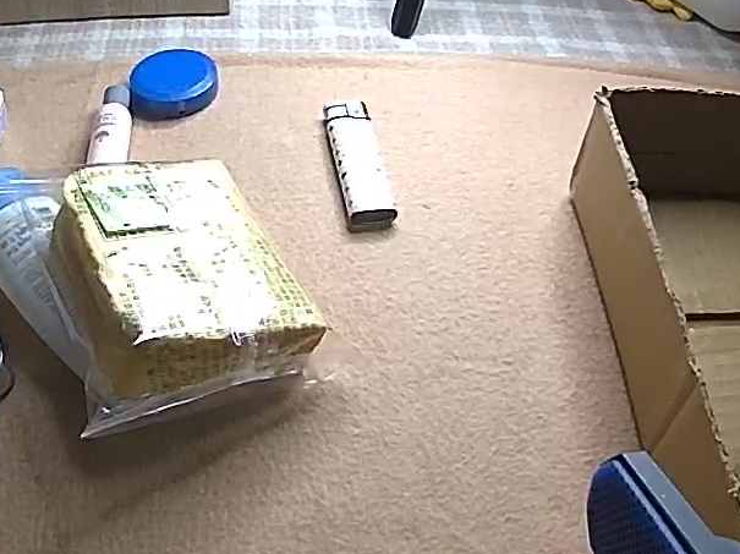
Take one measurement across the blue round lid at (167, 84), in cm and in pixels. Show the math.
Actual size ≈ 5.1 cm
Edge pixels: (126, 87), (218, 81)
Size in pixels = √((218 − 126)² + (87 − 81)²) = 92 px
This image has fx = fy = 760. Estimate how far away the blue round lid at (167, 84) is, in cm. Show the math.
Depth = focal length × actual size ÷ size in pixels = 760 × 5.1 ÷ 92 = 42.1 cm
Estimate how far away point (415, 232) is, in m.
0.35
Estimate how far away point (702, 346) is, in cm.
29.5
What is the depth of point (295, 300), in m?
0.28
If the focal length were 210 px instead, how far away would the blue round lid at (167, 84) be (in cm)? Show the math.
Depth = focal length × actual size ÷ size in pixels = 210 × 5.1 ÷ 92 = 11.6 cm
